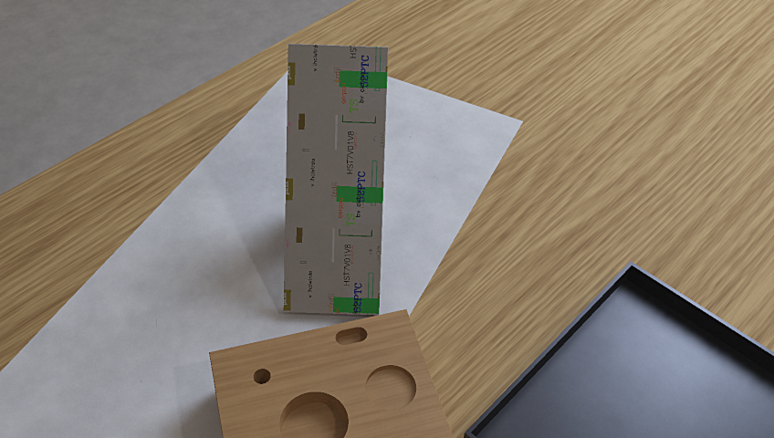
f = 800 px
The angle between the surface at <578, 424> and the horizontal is 0 degrees.
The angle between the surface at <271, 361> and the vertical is 90 degrees.
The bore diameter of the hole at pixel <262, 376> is 0.5 in.
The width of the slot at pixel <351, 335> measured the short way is 0.6 in.
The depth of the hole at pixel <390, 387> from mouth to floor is 0.2 in.
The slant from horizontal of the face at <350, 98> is 50 degrees.
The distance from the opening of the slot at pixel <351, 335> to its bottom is 0.4 in.
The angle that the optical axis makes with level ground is 48 degrees.
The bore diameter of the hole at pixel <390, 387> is 1.6 in.
